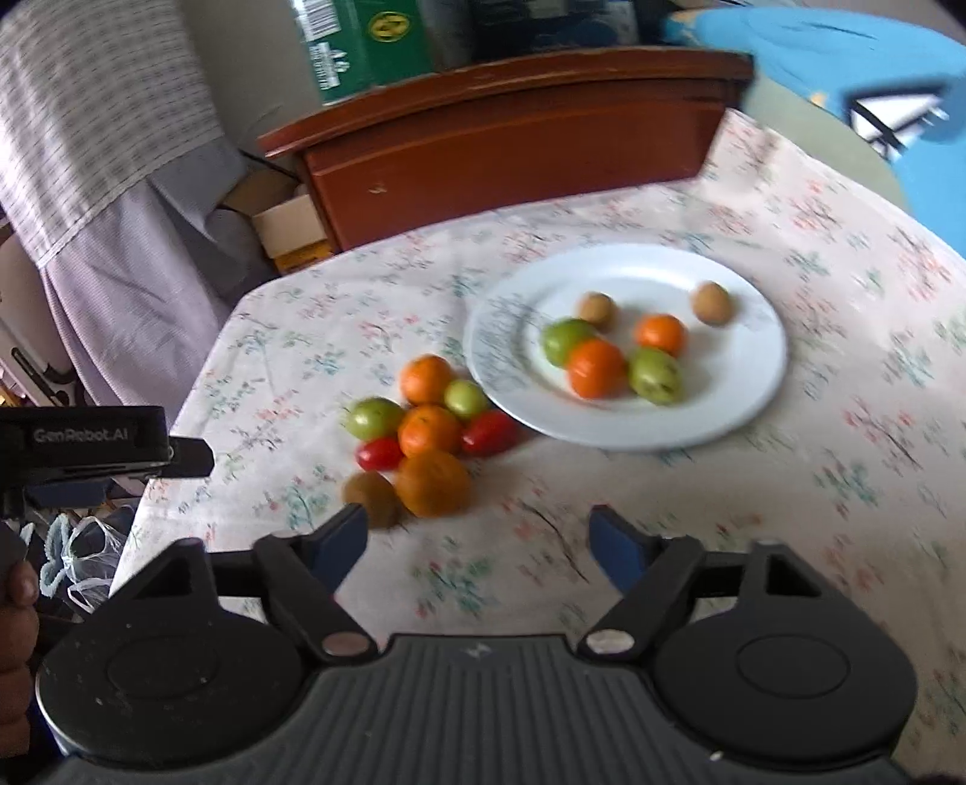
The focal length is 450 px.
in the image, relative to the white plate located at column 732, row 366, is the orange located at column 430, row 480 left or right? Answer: left
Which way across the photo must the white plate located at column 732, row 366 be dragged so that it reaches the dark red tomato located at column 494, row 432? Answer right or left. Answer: left
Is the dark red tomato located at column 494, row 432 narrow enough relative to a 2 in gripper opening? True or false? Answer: true
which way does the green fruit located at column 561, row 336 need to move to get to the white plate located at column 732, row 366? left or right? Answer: right
